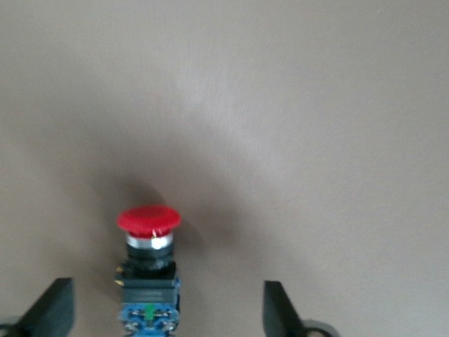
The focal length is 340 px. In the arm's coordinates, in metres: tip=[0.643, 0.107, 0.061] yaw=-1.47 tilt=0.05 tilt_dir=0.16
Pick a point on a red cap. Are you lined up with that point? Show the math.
Red cap: pixel (155, 220)
Spot straight below the gripper: (177, 248)
Error right in the image ~ -0.013 m
Error up in the image ~ 0.025 m
Image right, in the arm's axes = (cos(yaw), sin(yaw)) = (cos(-1.47), sin(-1.47)) = (0.101, -0.995)
Image up, in the arm's axes = (-sin(yaw), cos(yaw)) = (0.995, 0.101)
Move = error right * image right + error up * image up = -0.013 * (0.101, -0.995) + 0.025 * (0.995, 0.101) = (0.024, 0.015) m
New position = tip + move = (0.643, 0.107) + (0.024, 0.015) = (0.667, 0.122) m
Length of the move = sqrt(0.024**2 + 0.015**2) = 0.028 m
Lined up (within 0.02 m)? 0.028 >= 0.02, so no
